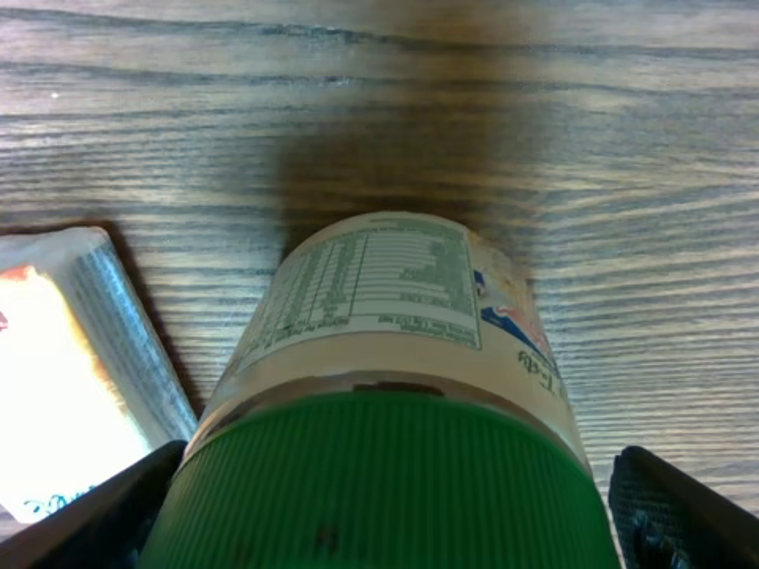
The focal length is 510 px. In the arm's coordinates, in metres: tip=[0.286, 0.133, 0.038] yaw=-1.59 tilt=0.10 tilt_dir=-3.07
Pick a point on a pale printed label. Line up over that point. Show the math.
Pale printed label: at (383, 301)
Going straight down, the gripper lands at: (410, 328)
Offset right in the image ≈ -0.005 m
Offset up in the image ≈ 0.032 m
Image right, in the arm's axes = (cos(yaw), sin(yaw)) = (cos(-1.59), sin(-1.59)) = (-0.019, -1.000)
Image up, in the arm's axes = (-sin(yaw), cos(yaw)) = (1.000, -0.019)
Move = offset right × image right + offset up × image up = -0.005 × (-0.019, -1.000) + 0.032 × (1.000, -0.019) = (0.032, 0.004) m
Goal = tip + move = (0.286, 0.133) + (0.032, 0.004) = (0.318, 0.137) m
Length of the move = √(0.032² + 0.004²) = 0.032 m
Lined up before moving (within 0.02 m)? 0.032 ≥ 0.02, so no
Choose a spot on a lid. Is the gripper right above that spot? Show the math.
Lid: at (383, 490)
Going straight down, the gripper lands at: (410, 328)
Offset right in the image ≈ -0.004 m
Offset up in the image ≈ 0.029 m (measured parallel to the ground, though from here the point appears below the landing spot)
Image right, in the arm's axes = (cos(yaw), sin(yaw)) = (cos(-1.59), sin(-1.59)) = (-0.019, -1.000)
Image up, in the arm's axes = (-sin(yaw), cos(yaw)) = (1.000, -0.019)
Move = offset right × image right + offset up × image up = -0.004 × (-0.019, -1.000) + 0.029 × (1.000, -0.019) = (0.029, 0.003) m
Goal = tip + move = (0.286, 0.133) + (0.029, 0.003) = (0.315, 0.136) m
Length of the move = √(0.029² + 0.003²) = 0.029 m
Lined up (within 0.02 m)? 0.029 ≥ 0.02, so no
